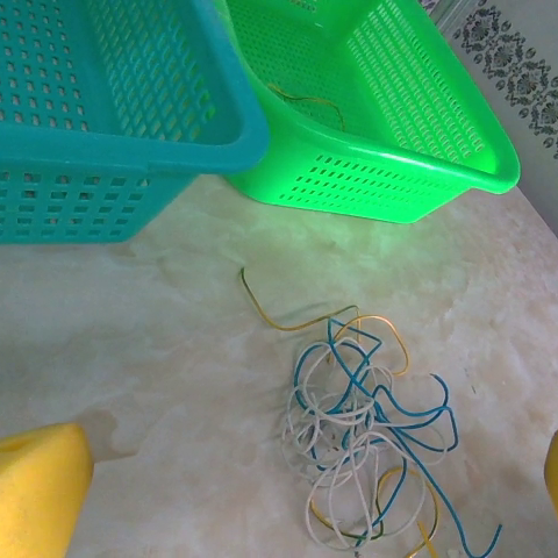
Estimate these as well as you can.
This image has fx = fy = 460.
**Question:** Which lateral direction decreases the gripper's distance from the bright green plastic basket located at [406, 136]?
**Answer:** right

**Question:** The bright green plastic basket located at [406, 136] doesn't move. Which way, right or left, does the teal basket located at [93, 107] need to travel in the image to reach it?
**Answer:** right

**Question:** In comparison to the teal basket located at [93, 107], how is the bright green plastic basket located at [406, 136] placed relative to the camera: closer or farther?
**Answer:** farther

